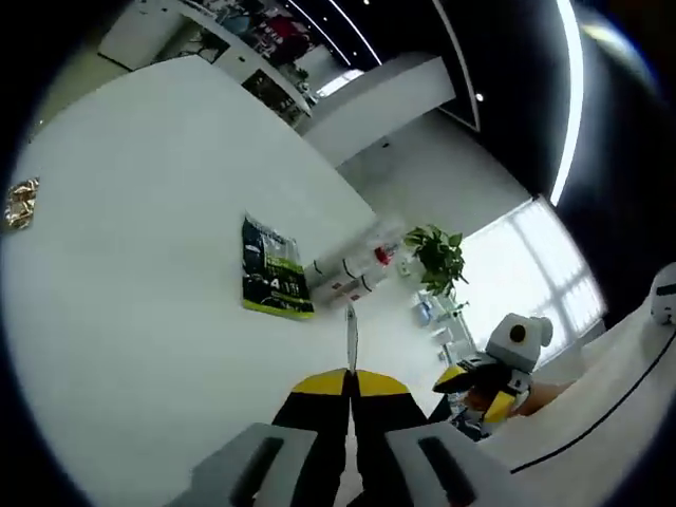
- How far away does the spot at pixel (342, 361) sit from the point where this was shot?
- Approximately 34.0 cm.
- What's the depth to the spot at pixel (206, 189)?
- Approximately 26.1 cm.
- The spot at pixel (371, 134) or the spot at pixel (274, 137), farther from camera?
- The spot at pixel (371, 134).
- I'd like the distance from the camera to the spot at pixel (270, 135).
- Approximately 58.1 cm.
- Report the depth value at the spot at pixel (405, 279).
- Approximately 110.3 cm.
